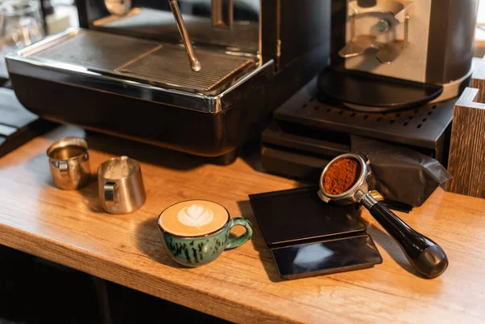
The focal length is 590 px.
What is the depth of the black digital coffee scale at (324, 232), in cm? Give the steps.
Opposite edges: (249, 195), (381, 262)
True span: about 19.0 cm
Apparent span = sqrt((381 - 249)^2 + (262 - 195)^2) = 148 px
Depth = focal length * true span / apparent span = 590 * 19.0 / 148 = 75.7 cm
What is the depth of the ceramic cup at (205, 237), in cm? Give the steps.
Opposite edges: (159, 229), (252, 229)
True span: about 11.4 cm
Apparent span = 252 - 159 = 93 px
Depth = focal length * true span / apparent span = 590 * 11.4 / 93 = 72.3 cm
